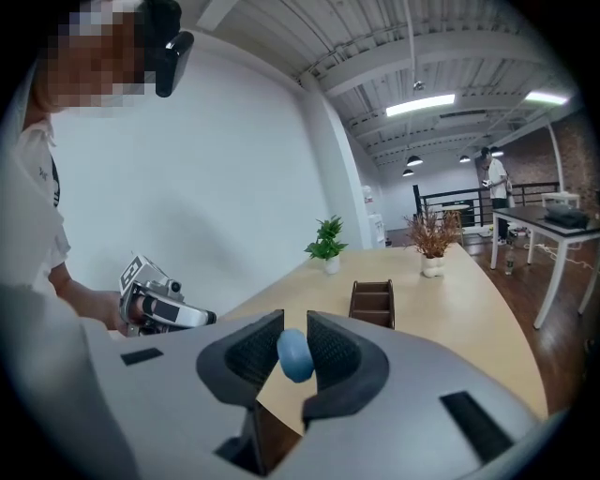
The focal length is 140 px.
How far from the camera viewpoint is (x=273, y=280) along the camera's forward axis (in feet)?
2.646

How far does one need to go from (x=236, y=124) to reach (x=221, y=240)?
2.303 feet

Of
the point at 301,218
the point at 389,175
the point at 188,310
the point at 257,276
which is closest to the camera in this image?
the point at 188,310

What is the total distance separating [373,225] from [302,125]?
136.6 cm

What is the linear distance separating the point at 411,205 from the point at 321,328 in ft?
14.810

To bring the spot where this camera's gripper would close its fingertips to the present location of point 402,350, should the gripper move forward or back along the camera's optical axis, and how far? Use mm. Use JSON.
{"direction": "back", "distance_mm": 59}

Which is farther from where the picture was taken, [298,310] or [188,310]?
[298,310]

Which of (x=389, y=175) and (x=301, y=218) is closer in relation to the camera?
(x=301, y=218)

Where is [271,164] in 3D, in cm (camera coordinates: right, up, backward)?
(-18.7, 49.5, -85.4)

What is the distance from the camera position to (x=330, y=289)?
58.0 cm

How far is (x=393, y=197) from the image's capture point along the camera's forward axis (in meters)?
3.531

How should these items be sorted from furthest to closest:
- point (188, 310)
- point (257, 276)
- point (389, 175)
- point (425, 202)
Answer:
point (389, 175)
point (425, 202)
point (257, 276)
point (188, 310)

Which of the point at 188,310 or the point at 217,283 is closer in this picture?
the point at 188,310

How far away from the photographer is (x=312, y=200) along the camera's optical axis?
3.738ft

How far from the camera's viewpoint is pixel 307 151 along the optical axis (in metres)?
1.154

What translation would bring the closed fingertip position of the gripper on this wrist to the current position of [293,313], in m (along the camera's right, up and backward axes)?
(-0.015, -0.214, -0.376)

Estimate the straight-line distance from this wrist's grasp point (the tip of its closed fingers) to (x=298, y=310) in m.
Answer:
0.440

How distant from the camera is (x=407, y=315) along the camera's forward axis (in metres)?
0.313

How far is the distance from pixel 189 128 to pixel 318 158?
1070 mm

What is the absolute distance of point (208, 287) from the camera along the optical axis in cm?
54.7

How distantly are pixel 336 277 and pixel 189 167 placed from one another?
0.861 m

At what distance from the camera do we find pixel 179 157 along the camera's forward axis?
46.7 centimetres

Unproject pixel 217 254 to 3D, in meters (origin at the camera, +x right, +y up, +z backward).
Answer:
(-0.375, -0.066, -0.596)

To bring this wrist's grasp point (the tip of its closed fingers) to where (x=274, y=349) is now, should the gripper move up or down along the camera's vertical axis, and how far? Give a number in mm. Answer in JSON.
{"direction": "down", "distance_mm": 28}

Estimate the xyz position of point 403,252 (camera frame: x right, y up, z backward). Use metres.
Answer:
(0.571, -0.069, -0.681)

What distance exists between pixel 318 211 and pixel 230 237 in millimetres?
764

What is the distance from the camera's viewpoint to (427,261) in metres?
0.382
